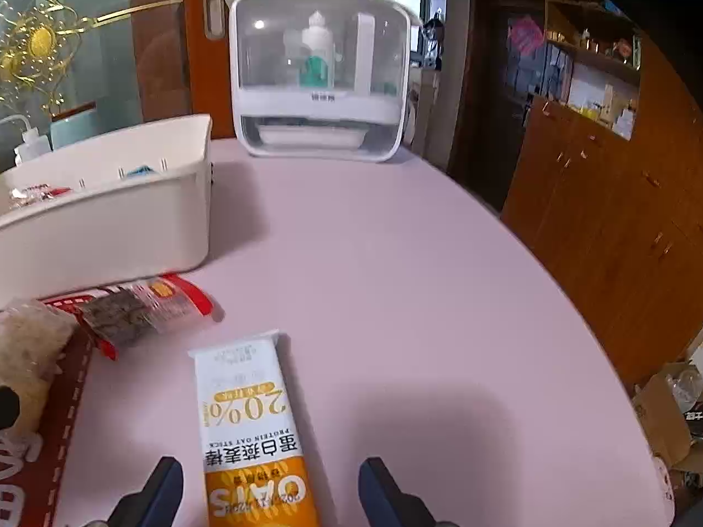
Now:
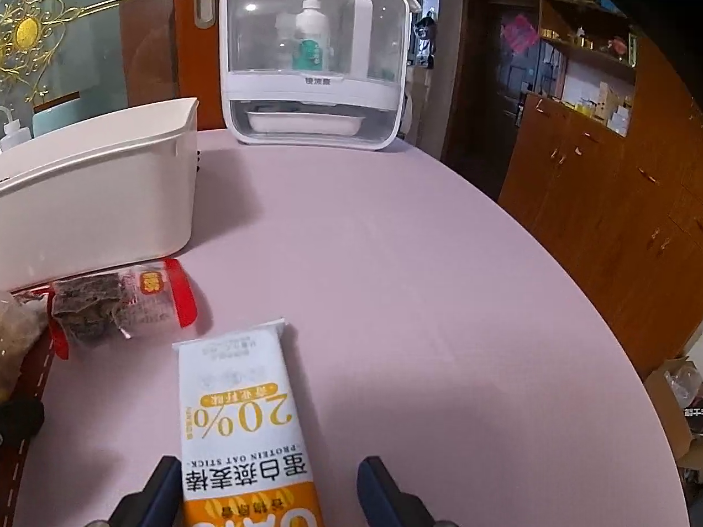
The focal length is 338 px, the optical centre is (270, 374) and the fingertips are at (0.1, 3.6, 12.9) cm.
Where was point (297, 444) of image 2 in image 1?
[289, 428]
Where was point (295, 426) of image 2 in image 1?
[288, 414]
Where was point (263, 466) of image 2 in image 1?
[264, 445]
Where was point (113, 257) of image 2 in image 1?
[137, 270]
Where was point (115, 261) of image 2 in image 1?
[139, 273]
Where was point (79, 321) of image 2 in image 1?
[113, 329]
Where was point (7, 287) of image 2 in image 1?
[37, 295]
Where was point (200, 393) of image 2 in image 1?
[214, 391]
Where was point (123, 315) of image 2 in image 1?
[151, 318]
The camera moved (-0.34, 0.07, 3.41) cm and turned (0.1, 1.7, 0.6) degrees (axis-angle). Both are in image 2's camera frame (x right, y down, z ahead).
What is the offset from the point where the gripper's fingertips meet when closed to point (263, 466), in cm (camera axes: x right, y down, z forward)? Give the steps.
Same point in image 1: (264, 445)
Lens distortion: small
With the camera's turn undone = (264, 445) rotated by (-0.1, -1.7, -0.6) degrees = (255, 446)
Shift in y = 446 - 466 = -20 px
Pixels from centre = 446 - 374 = 72 px
Depth = (focal length × move down - pixels from centre × move ahead) / shift = (338 × 0.07 - 72 × 3.41) / (-20) = (23.66 - 245.52) / (-20) = -221.86 / (-20) = 11.1 cm
Right of the camera = (x - centre x) × depth / focal length = (263 - 270) × 11.1 / 338 = -0.2 cm
Down from the camera = (y - centre y) × depth / focal length = (466 - 374) × 11.1 / 338 = 3.0 cm
From the fingertips = (right, down, depth) - fingertips = (-0.2, 3.0, 11.1) - (0.1, 3.6, 12.9) = (-0.3, -0.6, -1.8) cm
Between the fingers? maybe
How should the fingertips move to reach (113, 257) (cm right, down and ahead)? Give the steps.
Same point in image 1: (137, 270)
Lens distortion: too large to triangulate
Estimated depth ≈ 19.8 cm
Right of the camera ≈ -10.5 cm
Down from the camera ≈ -7.8 cm
From the fingertips = (right, down, depth) - fingertips = (-10.5, -7.8, 19.8) - (0.1, 3.6, 12.9) = (-10.6, -11.4, 6.9) cm
Between the fingers? no
